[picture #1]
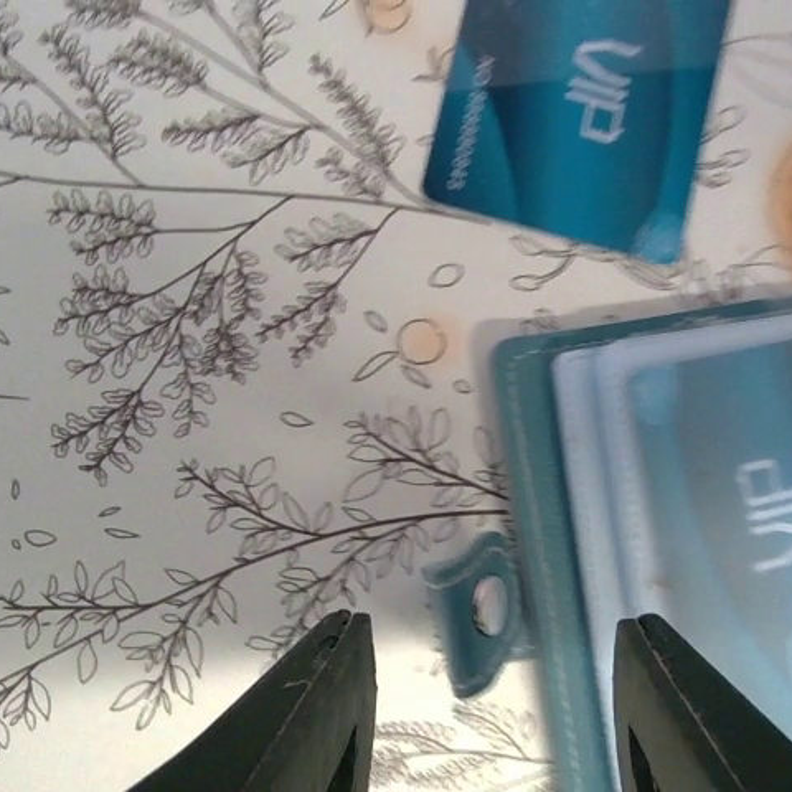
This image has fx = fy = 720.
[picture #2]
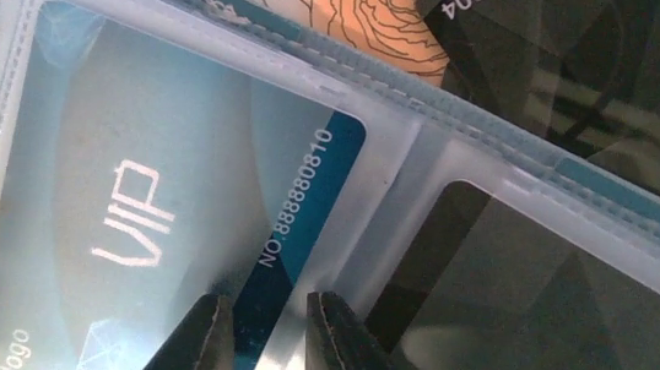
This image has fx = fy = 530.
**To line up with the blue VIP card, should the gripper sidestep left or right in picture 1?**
right

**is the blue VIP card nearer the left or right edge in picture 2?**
left

